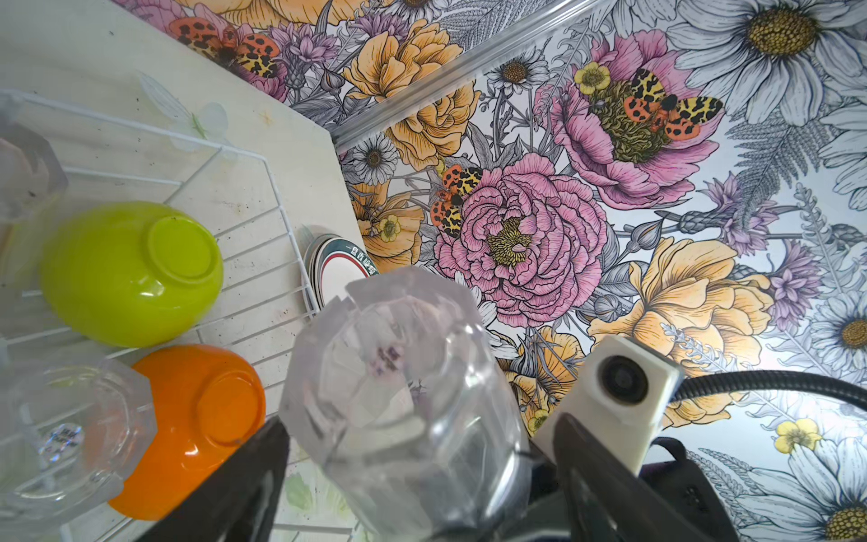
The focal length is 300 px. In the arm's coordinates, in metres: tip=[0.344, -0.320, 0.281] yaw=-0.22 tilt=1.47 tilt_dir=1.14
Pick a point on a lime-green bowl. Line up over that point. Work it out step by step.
Lime-green bowl: pixel (131, 260)
Spot straight below the gripper: left of the image
Error right in the image ~ -0.059 m (measured parallel to the ground, though from here the point appears right of the landing spot)
Error up in the image ~ 0.119 m
Image right, in the arm's axes = (cos(yaw), sin(yaw)) = (cos(-0.22), sin(-0.22)) = (0.976, -0.218)
Image up, in the arm's axes = (-sin(yaw), cos(yaw)) = (0.218, 0.976)
Move = error right * image right + error up * image up = -0.059 * (0.976, -0.218) + 0.119 * (0.218, 0.976) = (-0.032, 0.129) m
Target = tip + move = (0.344, -0.320) + (-0.032, 0.129) = (0.312, -0.191) m
Distance to move = sqrt((-0.032)**2 + 0.129**2) = 0.133 m
Already lined up (within 0.02 m)? 0.133 >= 0.02, so no
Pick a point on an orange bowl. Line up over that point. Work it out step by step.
Orange bowl: pixel (206, 386)
Spot straight below the gripper: left of the image
Error right in the image ~ 0.026 m
Error up in the image ~ 0.077 m
Image right, in the arm's axes = (cos(yaw), sin(yaw)) = (cos(-0.22), sin(-0.22)) = (0.976, -0.218)
Image up, in the arm's axes = (-sin(yaw), cos(yaw)) = (0.218, 0.976)
Move = error right * image right + error up * image up = 0.026 * (0.976, -0.218) + 0.077 * (0.218, 0.976) = (0.042, 0.069) m
Target = tip + move = (0.344, -0.320) + (0.042, 0.069) = (0.386, -0.251) m
Distance to move = sqrt(0.042**2 + 0.069**2) = 0.081 m
Already lined up (within 0.02 m)? 0.081 >= 0.02, so no
